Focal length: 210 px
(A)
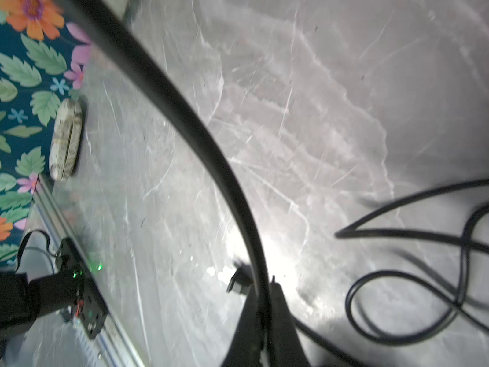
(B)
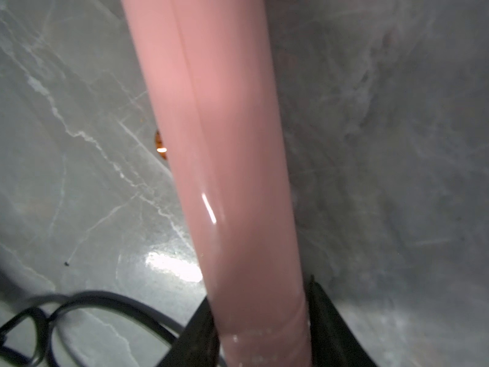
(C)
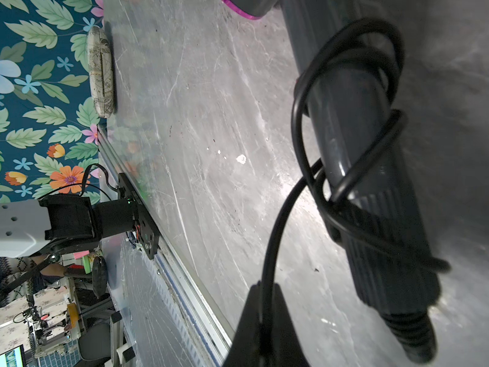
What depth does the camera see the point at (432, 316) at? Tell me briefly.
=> From the lens, the point at (432, 316) is about 109mm away.
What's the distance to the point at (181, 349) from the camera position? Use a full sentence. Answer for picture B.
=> The picture puts the point at (181, 349) at a depth of 63mm.
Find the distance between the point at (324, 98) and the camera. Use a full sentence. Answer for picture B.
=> The z-distance from the camera to the point at (324, 98) is 77mm.
